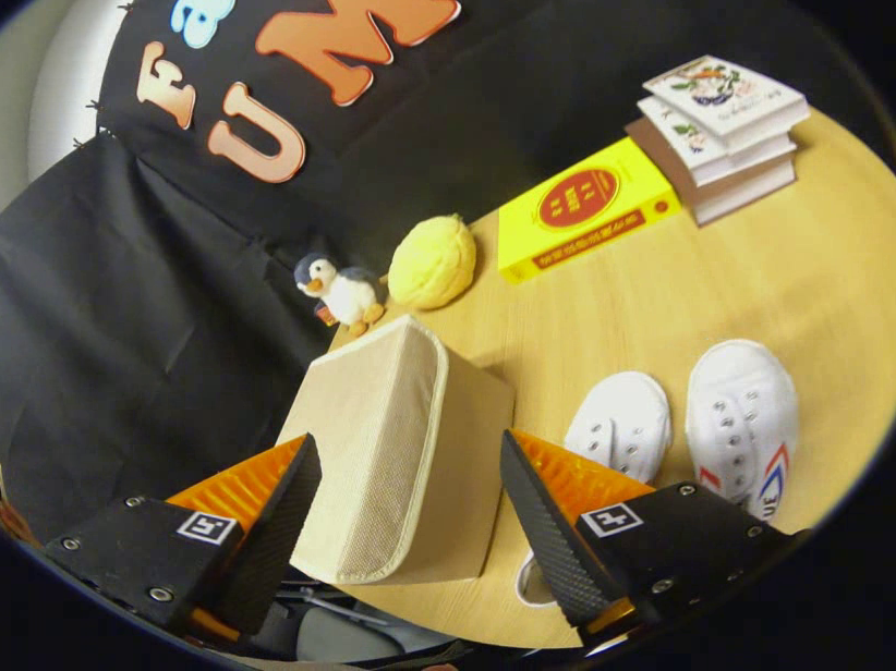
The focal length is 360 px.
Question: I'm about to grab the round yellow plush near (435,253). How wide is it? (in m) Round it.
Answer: Looks like 0.13 metres.

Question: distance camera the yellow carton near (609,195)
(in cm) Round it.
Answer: Around 39 centimetres.

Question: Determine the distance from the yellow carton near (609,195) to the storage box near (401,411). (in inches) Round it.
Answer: Straight line: 15 inches.

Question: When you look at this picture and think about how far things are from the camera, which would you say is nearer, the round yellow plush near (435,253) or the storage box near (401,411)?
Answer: Closer: the storage box

